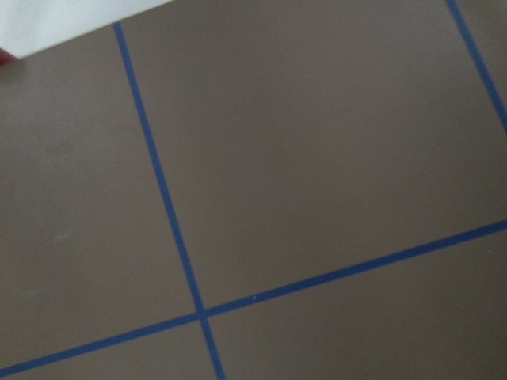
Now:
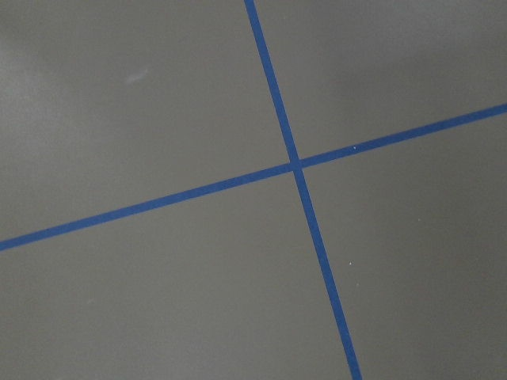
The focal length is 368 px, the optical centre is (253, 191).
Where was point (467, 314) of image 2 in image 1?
out of view
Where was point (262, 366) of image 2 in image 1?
out of view
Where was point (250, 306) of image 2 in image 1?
out of view
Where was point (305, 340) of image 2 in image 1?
out of view
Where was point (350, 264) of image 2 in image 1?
out of view
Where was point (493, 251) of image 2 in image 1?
out of view
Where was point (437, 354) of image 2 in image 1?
out of view
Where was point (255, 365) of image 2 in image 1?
out of view
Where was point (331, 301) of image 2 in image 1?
out of view
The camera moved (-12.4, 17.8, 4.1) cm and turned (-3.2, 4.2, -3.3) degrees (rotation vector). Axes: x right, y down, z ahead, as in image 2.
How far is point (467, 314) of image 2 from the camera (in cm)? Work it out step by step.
Same point in image 1: out of view, so can't triangulate
Depth by eye ≈ 38.1 cm
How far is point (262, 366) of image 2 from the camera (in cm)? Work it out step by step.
Same point in image 1: out of view, so can't triangulate
Depth by eye ≈ 38.1 cm
